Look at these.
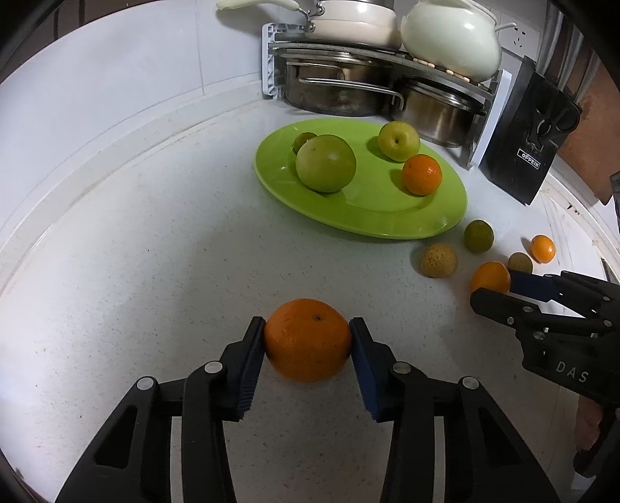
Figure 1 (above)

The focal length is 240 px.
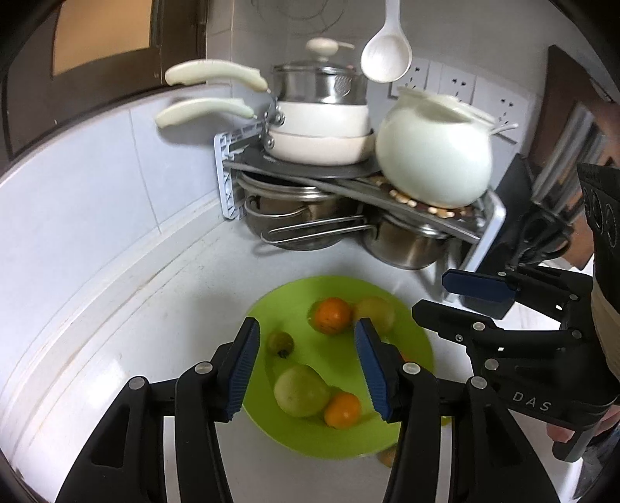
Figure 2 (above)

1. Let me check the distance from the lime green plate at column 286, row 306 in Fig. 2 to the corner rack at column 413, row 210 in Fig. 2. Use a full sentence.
Measured point to point, the lime green plate at column 286, row 306 in Fig. 2 and the corner rack at column 413, row 210 in Fig. 2 are 7.4 in apart.
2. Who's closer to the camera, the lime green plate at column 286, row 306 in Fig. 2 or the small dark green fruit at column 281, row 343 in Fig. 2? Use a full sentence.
The nearer to the camera, of the lime green plate at column 286, row 306 in Fig. 2 and the small dark green fruit at column 281, row 343 in Fig. 2, is the small dark green fruit.
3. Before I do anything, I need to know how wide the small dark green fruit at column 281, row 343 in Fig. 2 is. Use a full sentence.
From the image, the width of the small dark green fruit at column 281, row 343 in Fig. 2 is estimated at 1.1 in.
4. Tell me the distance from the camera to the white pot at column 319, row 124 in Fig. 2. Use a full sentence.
From the look of it, the white pot at column 319, row 124 in Fig. 2 is 10.4 in from the camera.
